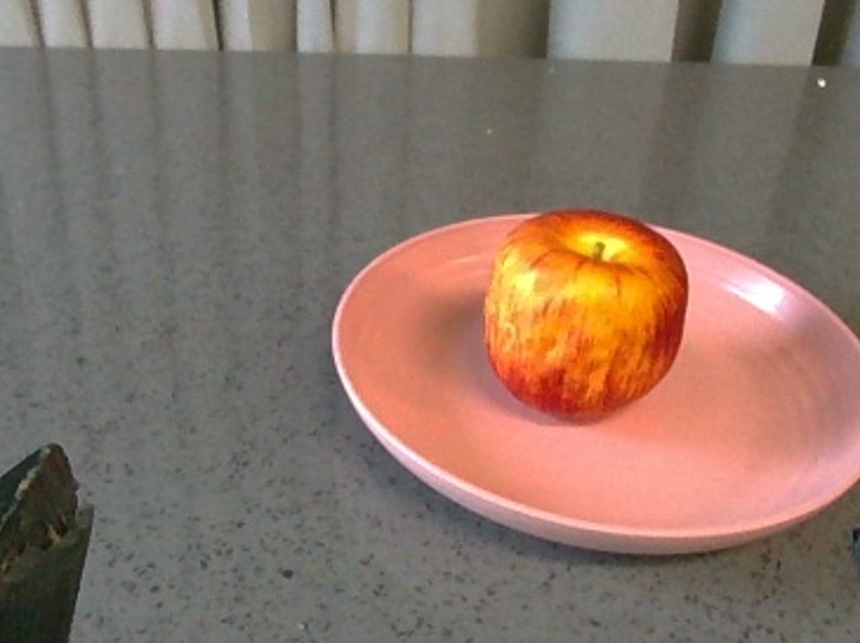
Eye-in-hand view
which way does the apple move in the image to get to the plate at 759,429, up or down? Down
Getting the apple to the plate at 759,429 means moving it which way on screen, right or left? Right
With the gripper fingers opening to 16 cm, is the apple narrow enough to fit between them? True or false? True
